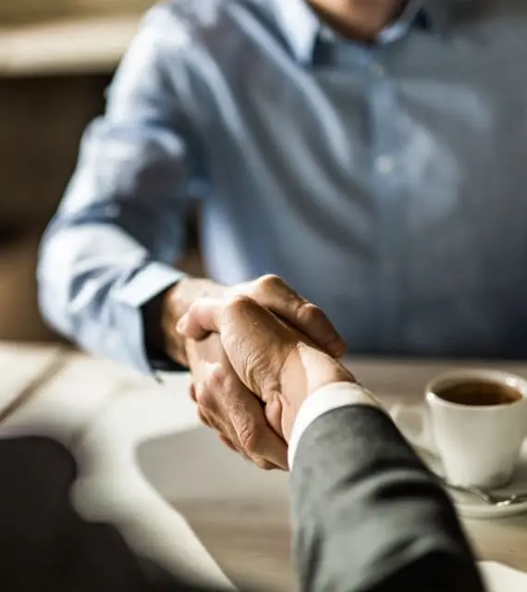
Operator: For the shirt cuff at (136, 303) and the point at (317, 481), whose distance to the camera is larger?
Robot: The shirt cuff at (136, 303)
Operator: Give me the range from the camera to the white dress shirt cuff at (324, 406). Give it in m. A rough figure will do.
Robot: Roughly 1.2 m
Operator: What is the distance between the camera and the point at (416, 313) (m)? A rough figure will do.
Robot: Roughly 2.0 m
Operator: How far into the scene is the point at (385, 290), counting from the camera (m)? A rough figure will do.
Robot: Roughly 2.0 m
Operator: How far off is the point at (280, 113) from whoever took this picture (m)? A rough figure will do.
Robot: Roughly 2.0 m
